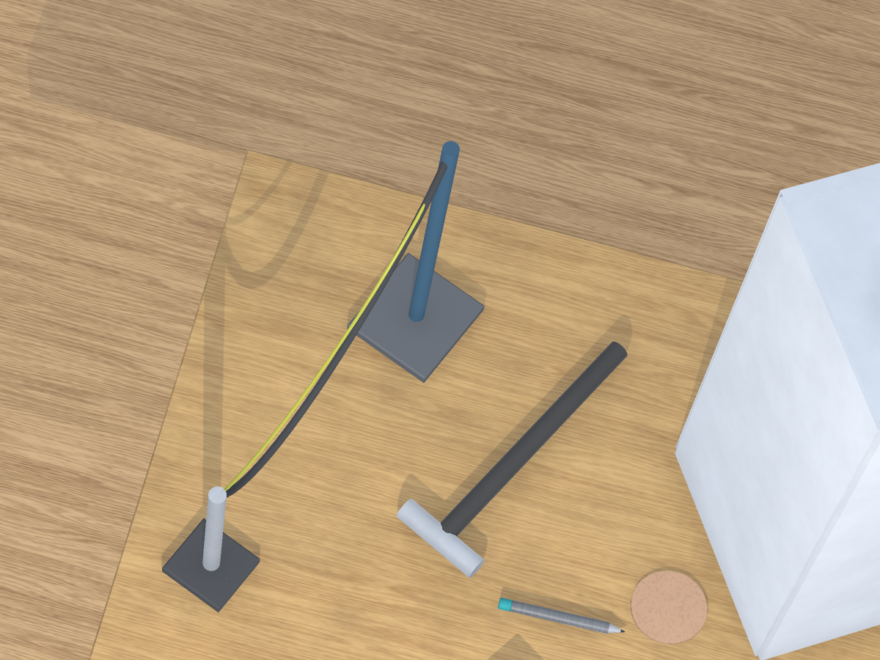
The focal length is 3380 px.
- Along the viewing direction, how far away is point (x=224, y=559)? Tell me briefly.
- 3.81 m.
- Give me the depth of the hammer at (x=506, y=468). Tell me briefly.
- That's 3.88 m.
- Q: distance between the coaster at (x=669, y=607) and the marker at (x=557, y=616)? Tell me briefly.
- About 0.13 m apart.
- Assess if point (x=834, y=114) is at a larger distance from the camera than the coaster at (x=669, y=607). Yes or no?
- Yes
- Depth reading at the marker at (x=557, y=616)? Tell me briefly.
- Its depth is about 3.82 m.
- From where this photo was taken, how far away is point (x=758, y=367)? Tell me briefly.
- Depth: 3.54 m.
